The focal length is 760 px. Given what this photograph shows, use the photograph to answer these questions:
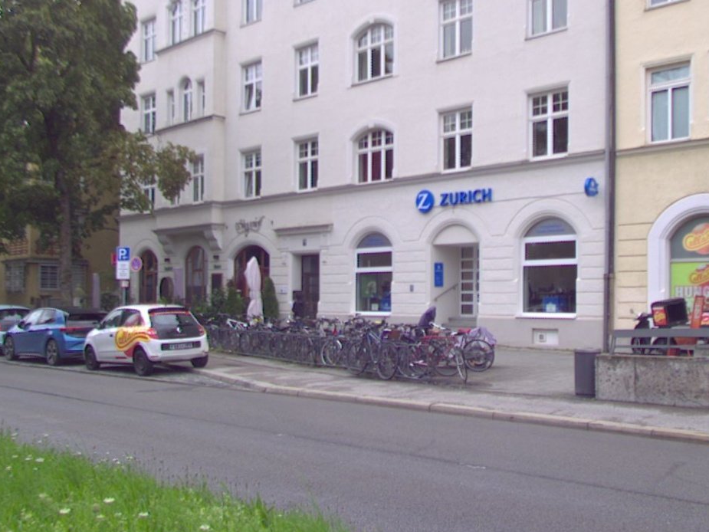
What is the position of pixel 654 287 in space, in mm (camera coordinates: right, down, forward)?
(7697, 546, 19116)

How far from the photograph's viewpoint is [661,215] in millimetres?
19085

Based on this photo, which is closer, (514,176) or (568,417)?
(568,417)

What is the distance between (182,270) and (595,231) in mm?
18122

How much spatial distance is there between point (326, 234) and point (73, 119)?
923 cm

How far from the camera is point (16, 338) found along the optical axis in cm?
2205

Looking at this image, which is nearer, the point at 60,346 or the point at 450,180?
the point at 60,346

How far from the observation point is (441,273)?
24745mm

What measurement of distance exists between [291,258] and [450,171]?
794cm

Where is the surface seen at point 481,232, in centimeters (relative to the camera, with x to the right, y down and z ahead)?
(388, -99, 2305)

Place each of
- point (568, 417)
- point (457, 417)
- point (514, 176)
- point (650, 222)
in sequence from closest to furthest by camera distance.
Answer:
point (568, 417), point (457, 417), point (650, 222), point (514, 176)

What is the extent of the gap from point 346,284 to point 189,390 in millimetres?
12765

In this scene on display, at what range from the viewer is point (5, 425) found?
9844mm

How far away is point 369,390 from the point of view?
44.4 ft

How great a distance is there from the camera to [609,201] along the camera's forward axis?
19989 millimetres

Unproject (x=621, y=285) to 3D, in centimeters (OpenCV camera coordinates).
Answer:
(704, 50, 1976)

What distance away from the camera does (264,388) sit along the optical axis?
1439 cm

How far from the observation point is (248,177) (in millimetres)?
31950

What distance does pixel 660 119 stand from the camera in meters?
19.5

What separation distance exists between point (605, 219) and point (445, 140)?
6.35 meters

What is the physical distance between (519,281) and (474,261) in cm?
302

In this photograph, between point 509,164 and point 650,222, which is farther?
point 509,164

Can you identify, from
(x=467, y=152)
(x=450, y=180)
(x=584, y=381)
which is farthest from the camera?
(x=467, y=152)
